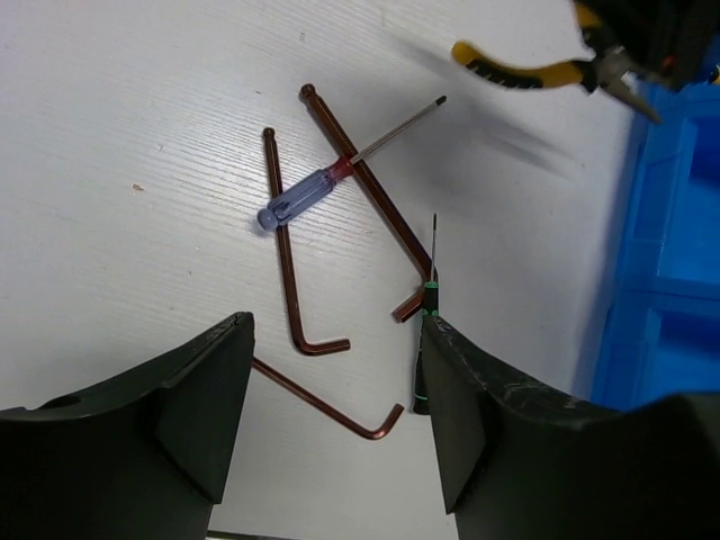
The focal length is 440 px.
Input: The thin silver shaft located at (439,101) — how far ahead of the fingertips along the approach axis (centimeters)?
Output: ~23.3 centimeters
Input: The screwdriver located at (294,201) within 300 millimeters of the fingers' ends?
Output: yep
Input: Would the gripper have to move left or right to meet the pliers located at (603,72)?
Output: right
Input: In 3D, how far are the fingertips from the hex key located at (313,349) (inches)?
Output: ~6.5 inches
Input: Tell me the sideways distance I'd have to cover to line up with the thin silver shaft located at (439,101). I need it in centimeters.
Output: 7.1 centimeters right
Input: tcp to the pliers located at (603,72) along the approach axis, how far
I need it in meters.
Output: ~0.154 meters
